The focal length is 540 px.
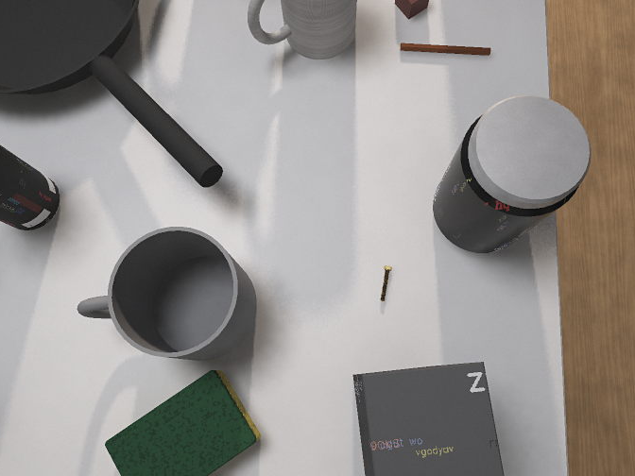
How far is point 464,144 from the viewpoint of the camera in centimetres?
36.4

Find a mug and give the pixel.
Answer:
(178, 297)

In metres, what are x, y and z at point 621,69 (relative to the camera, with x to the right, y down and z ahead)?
(0.697, -0.387, 1.242)

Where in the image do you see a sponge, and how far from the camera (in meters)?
(186,433), 0.406 meters

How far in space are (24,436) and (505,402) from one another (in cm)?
39.2

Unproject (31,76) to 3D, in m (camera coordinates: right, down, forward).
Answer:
(-0.275, -0.156, 0.517)

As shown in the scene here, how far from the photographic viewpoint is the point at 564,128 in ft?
1.128

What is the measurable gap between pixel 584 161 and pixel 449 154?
0.158 meters

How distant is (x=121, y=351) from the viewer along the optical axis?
45.3 centimetres

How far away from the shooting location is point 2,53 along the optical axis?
0.524 m

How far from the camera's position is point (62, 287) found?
1.537ft

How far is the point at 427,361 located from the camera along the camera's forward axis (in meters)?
0.443

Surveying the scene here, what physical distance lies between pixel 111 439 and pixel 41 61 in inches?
14.21

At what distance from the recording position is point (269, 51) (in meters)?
0.519

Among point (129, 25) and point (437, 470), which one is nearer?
point (437, 470)

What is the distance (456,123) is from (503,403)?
0.246 m

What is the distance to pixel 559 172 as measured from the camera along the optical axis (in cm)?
33.7
